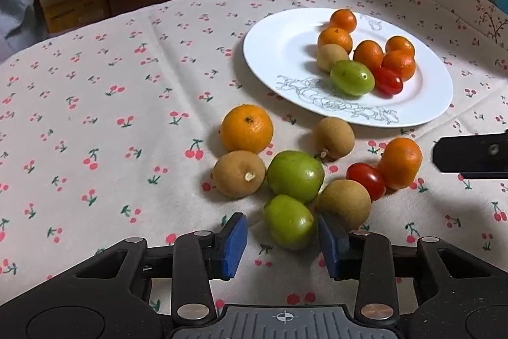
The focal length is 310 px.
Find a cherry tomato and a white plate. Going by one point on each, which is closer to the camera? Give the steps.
Cherry tomato: at (363, 173), depth ≈ 18.1 cm
White plate: at (279, 48), depth ≈ 29.1 cm
Compare the depths: 18.1 < 29.1
Closer to the camera: cherry tomato
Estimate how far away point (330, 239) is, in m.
0.114
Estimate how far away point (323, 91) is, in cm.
25.2
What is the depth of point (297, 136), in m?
0.223
